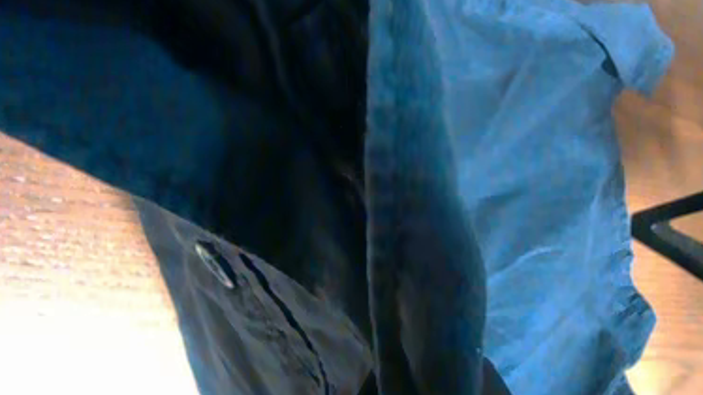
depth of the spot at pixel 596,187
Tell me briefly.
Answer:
Roughly 38.1 centimetres from the viewpoint.
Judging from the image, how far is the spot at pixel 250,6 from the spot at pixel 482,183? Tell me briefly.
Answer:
Around 15.9 centimetres.
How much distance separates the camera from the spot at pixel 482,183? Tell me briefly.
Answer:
Maybe 32.8 centimetres.
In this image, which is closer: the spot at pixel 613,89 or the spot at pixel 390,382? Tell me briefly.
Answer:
The spot at pixel 390,382 sits closer.
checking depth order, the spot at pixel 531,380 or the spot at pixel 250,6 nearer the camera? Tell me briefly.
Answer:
The spot at pixel 250,6 is nearer the lens.
